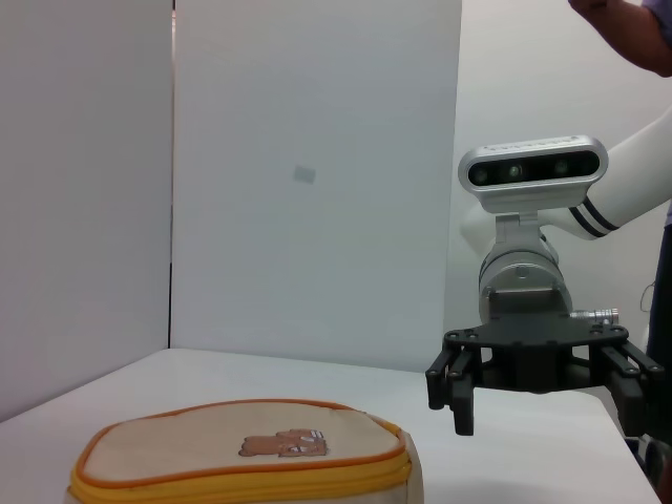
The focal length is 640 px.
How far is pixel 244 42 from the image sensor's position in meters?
0.89

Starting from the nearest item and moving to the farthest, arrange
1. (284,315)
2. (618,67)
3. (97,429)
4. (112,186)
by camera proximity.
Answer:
(97,429) < (112,186) < (284,315) < (618,67)

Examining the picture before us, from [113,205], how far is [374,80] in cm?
37.5

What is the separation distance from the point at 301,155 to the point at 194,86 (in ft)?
0.60

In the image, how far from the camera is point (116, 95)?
0.79 m

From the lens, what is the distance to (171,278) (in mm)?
950

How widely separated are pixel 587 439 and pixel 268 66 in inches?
24.01

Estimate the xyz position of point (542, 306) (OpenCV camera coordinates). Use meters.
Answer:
(0.139, 0.034, 0.420)

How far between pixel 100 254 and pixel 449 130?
18.54 inches

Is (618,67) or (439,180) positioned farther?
(618,67)

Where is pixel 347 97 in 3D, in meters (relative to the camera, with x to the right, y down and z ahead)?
(0.024, -0.214, 0.867)

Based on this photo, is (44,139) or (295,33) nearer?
(44,139)

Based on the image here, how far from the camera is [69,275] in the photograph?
2.396ft

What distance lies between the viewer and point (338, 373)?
85.3cm

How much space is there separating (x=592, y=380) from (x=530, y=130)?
1052 mm

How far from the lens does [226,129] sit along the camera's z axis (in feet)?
2.98

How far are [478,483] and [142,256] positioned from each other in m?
0.54

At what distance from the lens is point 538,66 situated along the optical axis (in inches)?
50.81

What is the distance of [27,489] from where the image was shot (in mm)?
505

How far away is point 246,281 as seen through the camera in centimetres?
92.6

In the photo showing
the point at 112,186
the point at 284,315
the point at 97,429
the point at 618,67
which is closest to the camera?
the point at 97,429

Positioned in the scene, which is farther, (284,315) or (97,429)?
(284,315)

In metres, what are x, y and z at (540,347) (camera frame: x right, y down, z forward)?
(0.113, 0.049, 0.344)
